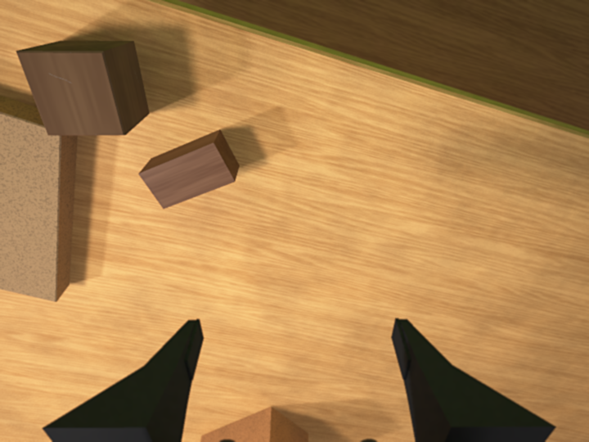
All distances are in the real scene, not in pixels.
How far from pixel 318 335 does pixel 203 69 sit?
261 millimetres

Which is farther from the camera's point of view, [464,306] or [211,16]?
[464,306]

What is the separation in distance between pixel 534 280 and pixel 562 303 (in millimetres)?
47

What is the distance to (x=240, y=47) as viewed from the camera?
0.215 metres

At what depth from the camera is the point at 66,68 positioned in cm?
18.0

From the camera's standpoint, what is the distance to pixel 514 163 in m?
0.258

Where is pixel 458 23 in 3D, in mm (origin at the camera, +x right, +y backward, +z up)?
(370, -807, 446)

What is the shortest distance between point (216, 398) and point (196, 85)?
349mm

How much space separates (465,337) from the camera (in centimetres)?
36.3

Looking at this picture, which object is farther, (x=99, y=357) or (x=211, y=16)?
(x=99, y=357)

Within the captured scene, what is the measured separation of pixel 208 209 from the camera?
276 mm

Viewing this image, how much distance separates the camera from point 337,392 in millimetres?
413

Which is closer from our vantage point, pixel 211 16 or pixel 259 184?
pixel 211 16

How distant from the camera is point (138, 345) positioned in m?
0.363

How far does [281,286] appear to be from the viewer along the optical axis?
1.054 ft

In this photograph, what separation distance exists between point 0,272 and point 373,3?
0.827 meters

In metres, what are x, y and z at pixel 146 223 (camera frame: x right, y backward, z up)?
(-0.117, -0.283, -0.002)
